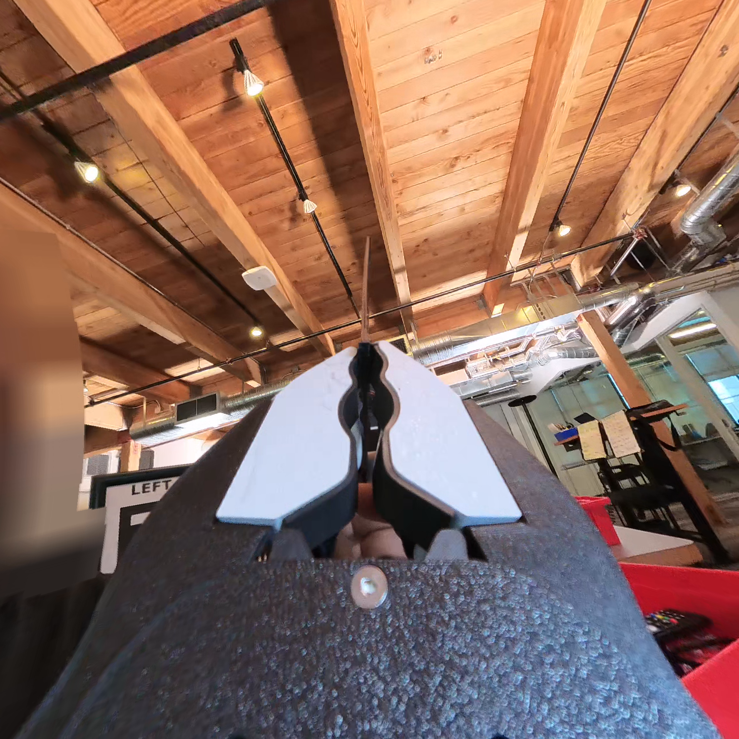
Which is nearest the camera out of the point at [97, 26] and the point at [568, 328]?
point at [97, 26]
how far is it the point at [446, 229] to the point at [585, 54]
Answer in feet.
5.2
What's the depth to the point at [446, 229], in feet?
10.9
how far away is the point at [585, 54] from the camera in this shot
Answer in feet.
6.0
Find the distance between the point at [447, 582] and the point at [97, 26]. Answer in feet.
8.4
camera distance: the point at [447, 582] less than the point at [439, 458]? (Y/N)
Y
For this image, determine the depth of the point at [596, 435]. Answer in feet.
8.8
